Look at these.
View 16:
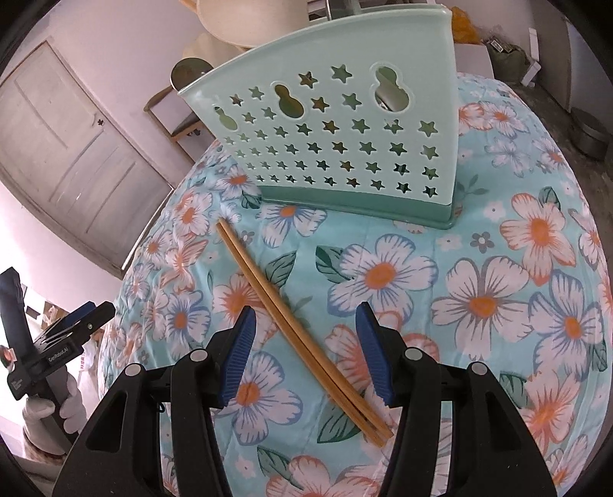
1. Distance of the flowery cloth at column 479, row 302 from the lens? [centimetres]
10.8
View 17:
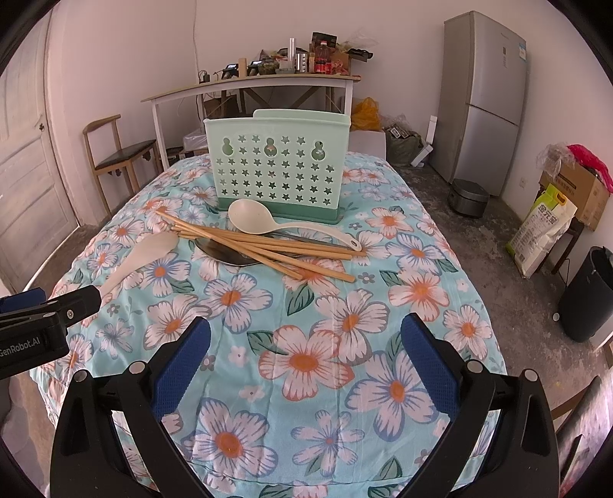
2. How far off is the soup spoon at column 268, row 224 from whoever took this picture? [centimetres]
30.9
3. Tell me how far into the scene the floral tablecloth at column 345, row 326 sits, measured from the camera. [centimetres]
19.8
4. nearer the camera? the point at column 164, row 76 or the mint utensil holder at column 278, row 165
mint utensil holder at column 278, row 165
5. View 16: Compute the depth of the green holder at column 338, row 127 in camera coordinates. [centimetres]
11.9
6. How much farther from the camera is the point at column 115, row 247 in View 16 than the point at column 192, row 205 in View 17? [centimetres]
103.3
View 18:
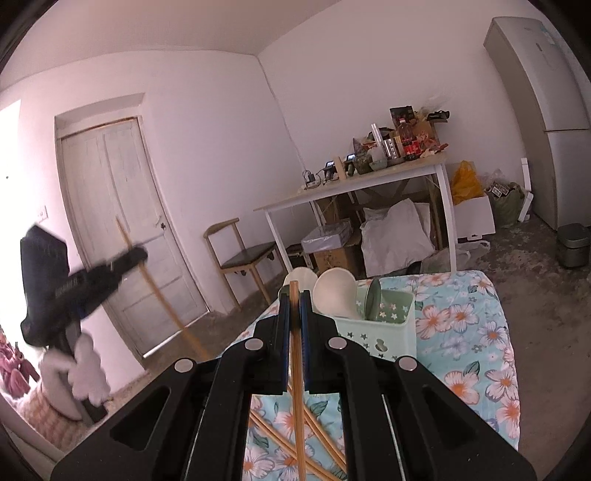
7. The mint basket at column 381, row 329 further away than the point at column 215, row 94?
No
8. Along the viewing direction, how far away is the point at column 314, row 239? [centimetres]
154.6
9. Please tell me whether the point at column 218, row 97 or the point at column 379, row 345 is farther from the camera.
point at column 218, row 97
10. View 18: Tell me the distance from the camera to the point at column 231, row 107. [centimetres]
204.8
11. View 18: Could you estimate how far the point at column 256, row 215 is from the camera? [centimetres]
216.4
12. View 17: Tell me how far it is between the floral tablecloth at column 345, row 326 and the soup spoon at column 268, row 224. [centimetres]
17.2
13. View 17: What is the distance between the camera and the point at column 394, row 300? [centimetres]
21.7
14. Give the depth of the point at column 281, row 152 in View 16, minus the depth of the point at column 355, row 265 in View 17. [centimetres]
-9.3
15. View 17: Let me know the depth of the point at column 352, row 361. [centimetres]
17.1
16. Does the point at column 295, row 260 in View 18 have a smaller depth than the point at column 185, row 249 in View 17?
No
